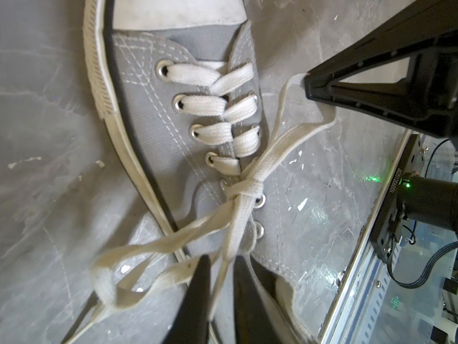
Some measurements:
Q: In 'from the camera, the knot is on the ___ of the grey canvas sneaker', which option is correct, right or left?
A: right
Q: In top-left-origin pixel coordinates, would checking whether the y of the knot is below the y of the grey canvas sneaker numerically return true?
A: no
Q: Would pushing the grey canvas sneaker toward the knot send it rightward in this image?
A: yes
